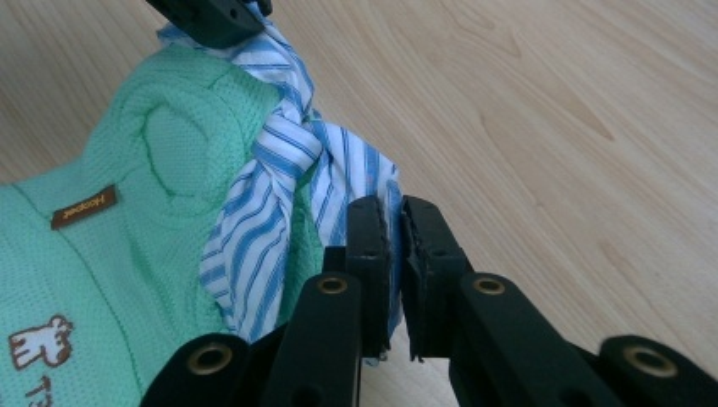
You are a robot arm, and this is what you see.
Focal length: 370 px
Can you see whether point column 44, row 153 or point column 288, row 83 is farther from the camera?
=> point column 44, row 153
Is point column 259, row 326 less than 20 cm from the camera? True or false?
=> True.
dist point column 41, row 65 to point column 44, row 153 in cm? Leave out the unit.
=> 5.7
Camera-to-point column 625, row 95 range in cm? Leave out the unit.
=> 21.5
Is point column 600, row 65 at a shallower depth than point column 161, row 197? True or false?
=> False.
Measure how far point column 625, row 95 and point column 259, row 326 are from each other. I need it in cm. Leave out the unit.
=> 23.9
What's the depth of point column 41, row 65 in this frame in cm? Leave out the unit.
=> 20.5
